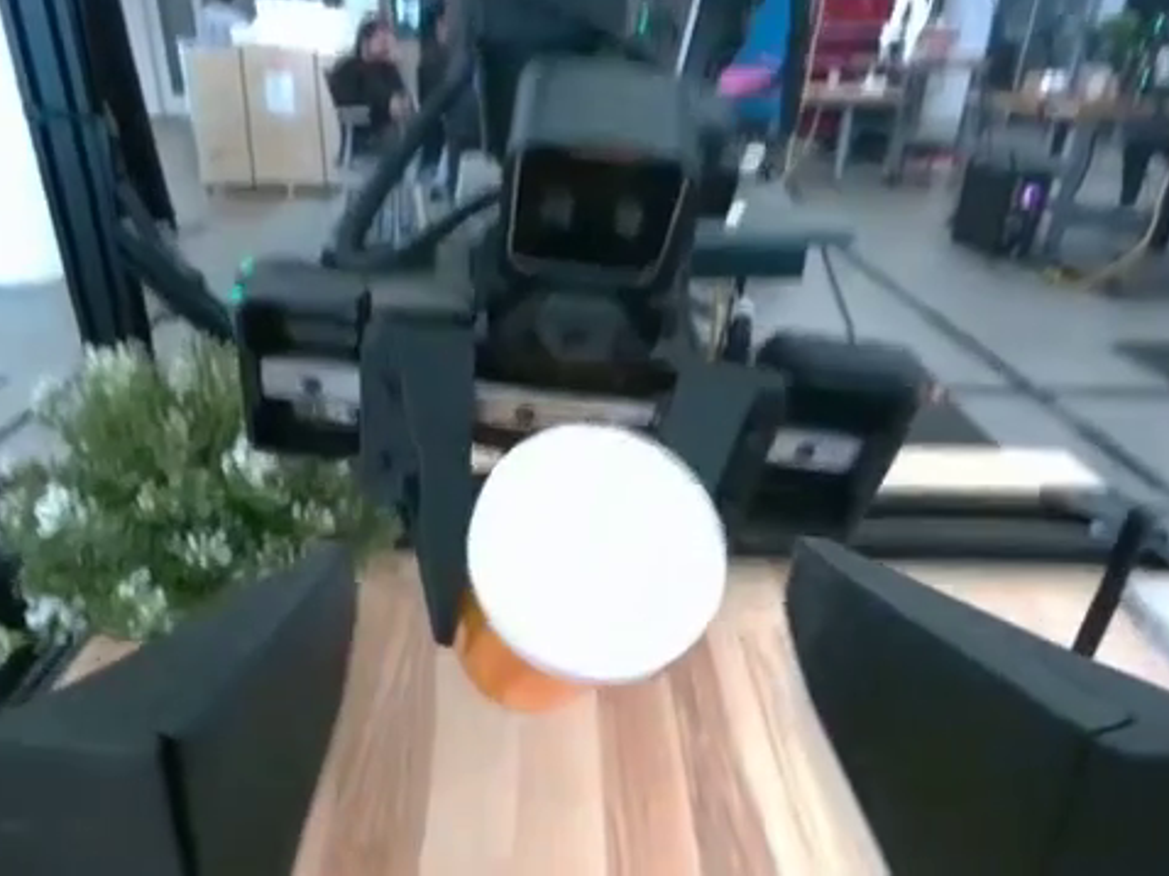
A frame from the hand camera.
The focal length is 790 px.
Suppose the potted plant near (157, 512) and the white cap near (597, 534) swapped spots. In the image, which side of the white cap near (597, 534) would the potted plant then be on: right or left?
Right
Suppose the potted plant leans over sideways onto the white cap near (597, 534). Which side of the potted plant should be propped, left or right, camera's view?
Right
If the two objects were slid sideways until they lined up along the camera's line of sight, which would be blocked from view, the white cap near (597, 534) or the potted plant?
The potted plant
